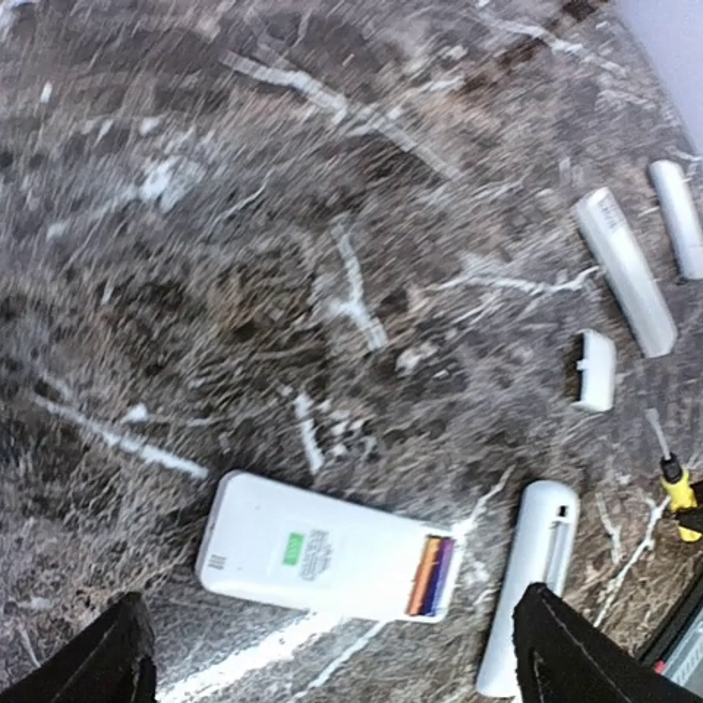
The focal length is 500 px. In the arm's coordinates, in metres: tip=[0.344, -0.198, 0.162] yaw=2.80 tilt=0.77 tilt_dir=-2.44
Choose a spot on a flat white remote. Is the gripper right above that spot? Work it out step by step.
Flat white remote: pixel (308, 548)
Where the gripper would land: (211, 544)
Offset right in the picture ≈ 0.044 m
Offset up in the picture ≈ -0.005 m
Picture right, in the arm's axes = (cos(yaw), sin(yaw)) = (cos(2.80), sin(2.80)) = (-0.942, 0.335)
Picture up, in the arm's axes = (-sin(yaw), cos(yaw)) = (-0.335, -0.942)
Move = offset right × picture right + offset up × picture up = 0.044 × (-0.942, 0.335) + (-0.005) × (-0.335, -0.942) = (-0.040, 0.019) m
Target = tip + move = (0.344, -0.198) + (-0.040, 0.019) = (0.304, -0.179) m
Distance to move = √((-0.040)² + 0.019²) = 0.044 m
Lined up (within 0.02 m)? 0.044 ≥ 0.02, so no
